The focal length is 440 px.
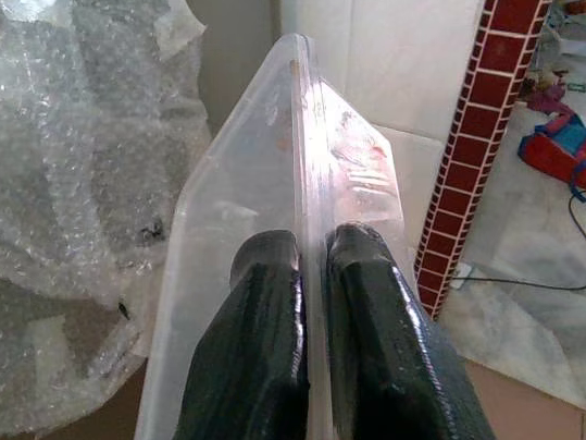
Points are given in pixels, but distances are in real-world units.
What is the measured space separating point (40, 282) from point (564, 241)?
1242mm

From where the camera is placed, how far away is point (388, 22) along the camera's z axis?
60.8 centimetres

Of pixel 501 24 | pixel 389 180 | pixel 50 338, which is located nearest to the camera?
pixel 389 180

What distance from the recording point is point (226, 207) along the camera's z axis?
0.635 ft

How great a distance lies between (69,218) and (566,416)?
0.96 m

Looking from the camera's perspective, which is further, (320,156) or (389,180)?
(389,180)

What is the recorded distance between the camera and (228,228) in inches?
7.55

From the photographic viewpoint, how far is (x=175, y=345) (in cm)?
17.3

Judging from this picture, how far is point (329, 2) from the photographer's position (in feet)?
2.07

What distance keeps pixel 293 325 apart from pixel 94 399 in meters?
0.34

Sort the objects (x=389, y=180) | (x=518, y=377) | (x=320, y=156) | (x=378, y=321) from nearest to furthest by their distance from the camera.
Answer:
(x=378, y=321)
(x=320, y=156)
(x=389, y=180)
(x=518, y=377)

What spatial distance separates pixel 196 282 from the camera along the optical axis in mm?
187

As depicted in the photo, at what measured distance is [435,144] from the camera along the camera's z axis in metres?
0.68

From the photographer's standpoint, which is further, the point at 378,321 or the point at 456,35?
the point at 456,35

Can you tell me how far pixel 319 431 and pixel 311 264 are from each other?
3.0 cm

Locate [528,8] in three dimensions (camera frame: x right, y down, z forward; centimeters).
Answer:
(26.6, -23.9, 51.0)

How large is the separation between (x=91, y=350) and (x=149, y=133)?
17.5cm

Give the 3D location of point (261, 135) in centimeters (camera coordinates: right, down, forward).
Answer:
(-1.2, -3.2, 17.0)

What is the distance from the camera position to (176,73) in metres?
0.39

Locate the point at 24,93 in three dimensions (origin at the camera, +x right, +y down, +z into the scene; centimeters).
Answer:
(-15.8, -7.4, 25.2)

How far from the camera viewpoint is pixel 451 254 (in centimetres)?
78.9

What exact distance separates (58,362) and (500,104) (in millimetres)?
581
